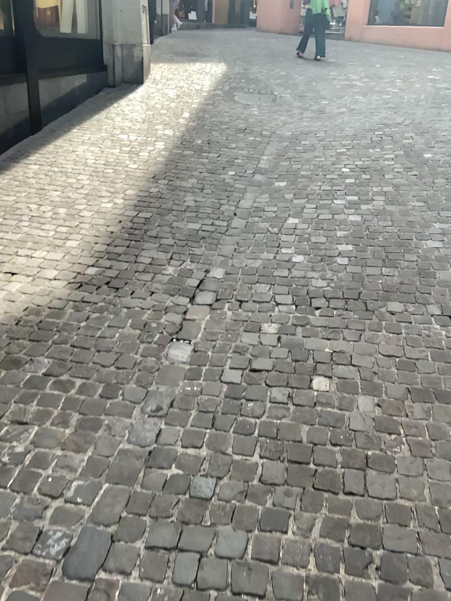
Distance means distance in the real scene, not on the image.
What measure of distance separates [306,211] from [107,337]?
199cm

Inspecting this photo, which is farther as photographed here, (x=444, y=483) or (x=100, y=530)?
(x=444, y=483)

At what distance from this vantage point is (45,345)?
8.59ft

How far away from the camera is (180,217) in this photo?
4020 millimetres

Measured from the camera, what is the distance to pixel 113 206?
13.7 ft

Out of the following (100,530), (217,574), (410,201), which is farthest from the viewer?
(410,201)

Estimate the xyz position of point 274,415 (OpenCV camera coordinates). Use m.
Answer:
(0.20, 0.46, 2.23)

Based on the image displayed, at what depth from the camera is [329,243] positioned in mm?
3635

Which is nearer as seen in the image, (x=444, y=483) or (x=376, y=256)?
(x=444, y=483)

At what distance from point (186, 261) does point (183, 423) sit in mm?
1427

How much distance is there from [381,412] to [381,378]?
0.22 metres

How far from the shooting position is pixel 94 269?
329cm

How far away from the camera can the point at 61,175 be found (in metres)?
4.75

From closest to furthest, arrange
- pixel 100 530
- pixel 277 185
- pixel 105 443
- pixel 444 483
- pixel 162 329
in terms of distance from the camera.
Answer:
1. pixel 100 530
2. pixel 444 483
3. pixel 105 443
4. pixel 162 329
5. pixel 277 185

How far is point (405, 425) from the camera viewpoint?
2.16 metres

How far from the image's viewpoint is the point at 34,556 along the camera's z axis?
170cm

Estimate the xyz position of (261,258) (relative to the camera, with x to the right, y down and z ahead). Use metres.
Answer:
(0.23, -0.26, 3.46)

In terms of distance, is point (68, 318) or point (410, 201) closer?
point (68, 318)

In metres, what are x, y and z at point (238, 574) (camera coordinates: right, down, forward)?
(0.04, 0.79, 1.63)

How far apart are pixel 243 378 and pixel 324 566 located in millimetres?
927

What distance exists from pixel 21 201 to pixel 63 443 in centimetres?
266

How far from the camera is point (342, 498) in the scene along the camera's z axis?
73.4 inches

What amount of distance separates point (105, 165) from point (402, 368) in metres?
3.47
